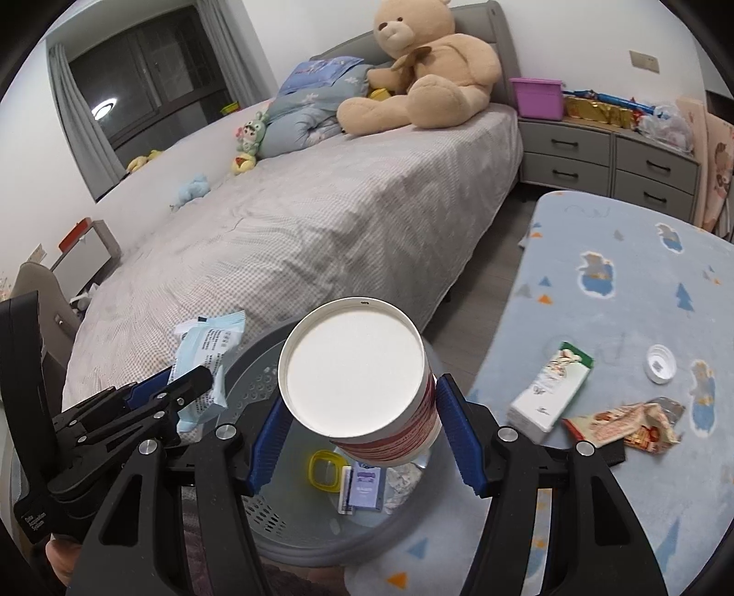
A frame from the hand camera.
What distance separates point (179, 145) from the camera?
Its depth is about 123.1 centimetres.
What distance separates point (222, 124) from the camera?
Its depth is about 137.2 centimetres.
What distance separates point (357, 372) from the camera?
Its depth is about 9.2 centimetres.
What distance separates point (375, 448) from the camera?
Its depth is about 9.3 centimetres.
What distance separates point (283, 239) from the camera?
Its depth is about 42.3 centimetres.
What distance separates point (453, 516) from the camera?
Its depth is about 15.6 centimetres.
